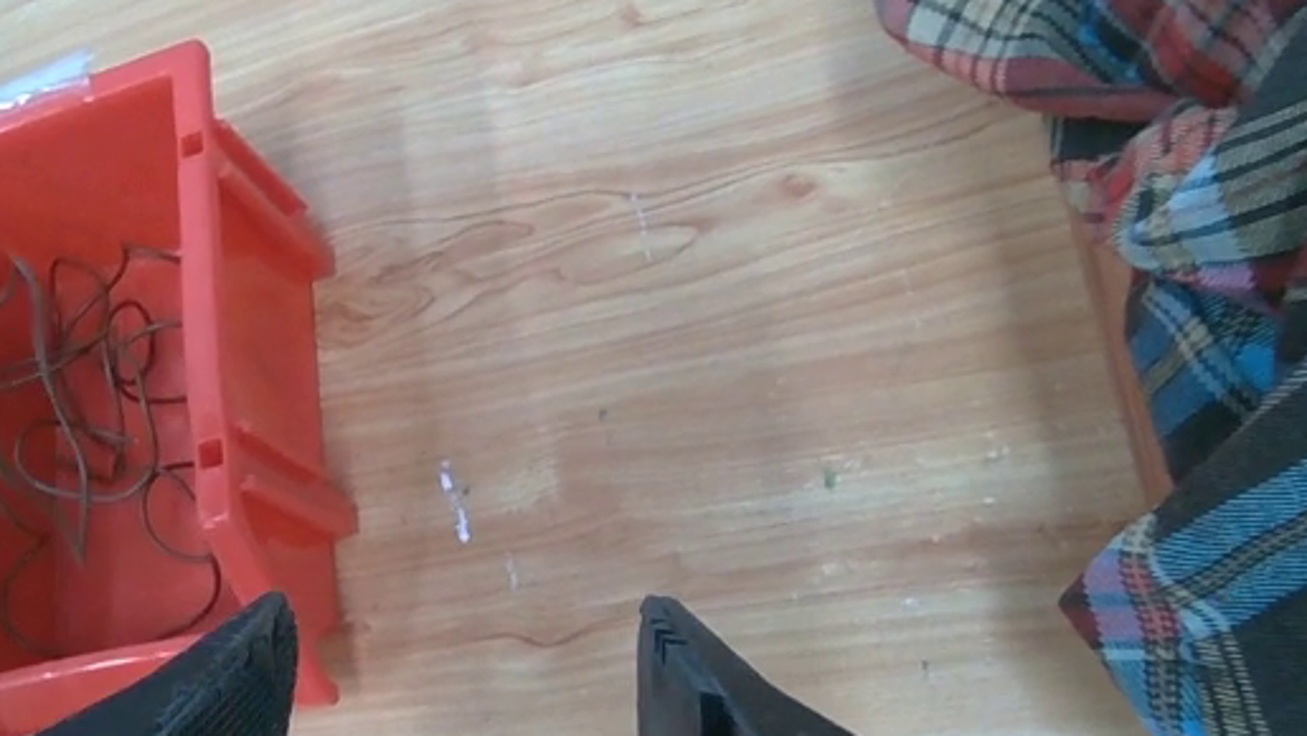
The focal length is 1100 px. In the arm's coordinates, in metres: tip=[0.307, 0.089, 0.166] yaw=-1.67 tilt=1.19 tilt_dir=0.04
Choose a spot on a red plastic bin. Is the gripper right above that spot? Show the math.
Red plastic bin: at (100, 171)
Going straight down, the gripper lands at: (676, 724)
Offset right in the picture ≈ -0.160 m
Offset up in the picture ≈ 0.164 m
Picture right, in the arm's axes = (cos(yaw), sin(yaw)) = (cos(-1.67), sin(-1.67)) = (-0.099, -0.995)
Picture up, in the arm's axes = (-sin(yaw), cos(yaw)) = (0.995, -0.099)
Move = offset right × picture right + offset up × picture up = -0.160 × (-0.099, -0.995) + 0.164 × (0.995, -0.099) = (0.179, 0.143) m
Goal = tip + move = (0.307, 0.089) + (0.179, 0.143) = (0.486, 0.232) m
Distance to move = √(0.179² + 0.143²) = 0.229 m
Lined up (within 0.02 m)? 0.229 ≥ 0.02, so no
